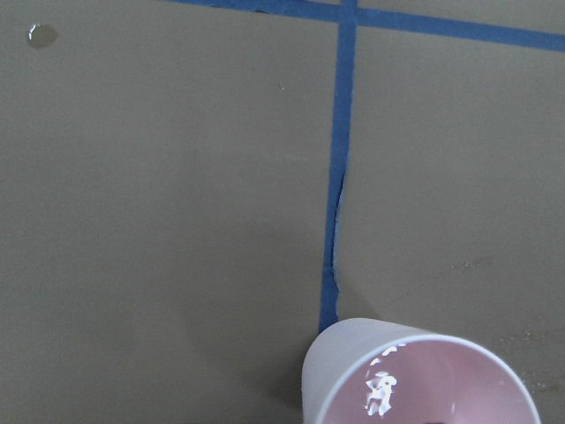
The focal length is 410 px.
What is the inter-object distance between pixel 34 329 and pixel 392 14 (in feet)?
0.80

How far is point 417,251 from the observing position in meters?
0.22

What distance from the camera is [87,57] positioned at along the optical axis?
0.21m

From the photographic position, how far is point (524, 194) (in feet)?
0.74

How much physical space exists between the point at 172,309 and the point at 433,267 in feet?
0.45

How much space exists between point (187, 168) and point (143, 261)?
5.1cm

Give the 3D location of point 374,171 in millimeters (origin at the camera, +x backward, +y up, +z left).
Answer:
(-217, 22, -49)

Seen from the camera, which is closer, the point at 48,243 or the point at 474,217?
the point at 48,243

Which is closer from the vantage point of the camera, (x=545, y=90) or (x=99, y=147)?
(x=99, y=147)

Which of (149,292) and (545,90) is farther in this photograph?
(545,90)

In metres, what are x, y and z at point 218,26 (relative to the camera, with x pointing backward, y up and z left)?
(-0.213, 0.097, 0.033)

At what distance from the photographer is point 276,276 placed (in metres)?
0.21

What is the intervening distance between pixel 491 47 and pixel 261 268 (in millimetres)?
175

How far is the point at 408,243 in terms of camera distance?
21.7 cm

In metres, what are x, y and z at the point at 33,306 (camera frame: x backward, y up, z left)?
(-0.198, -0.044, 0.120)

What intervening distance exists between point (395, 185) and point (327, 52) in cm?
7.9

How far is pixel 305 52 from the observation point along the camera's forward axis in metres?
0.22

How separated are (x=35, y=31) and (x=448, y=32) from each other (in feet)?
0.71

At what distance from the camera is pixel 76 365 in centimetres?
19.8

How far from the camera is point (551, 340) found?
222mm

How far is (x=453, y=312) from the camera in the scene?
0.713 feet
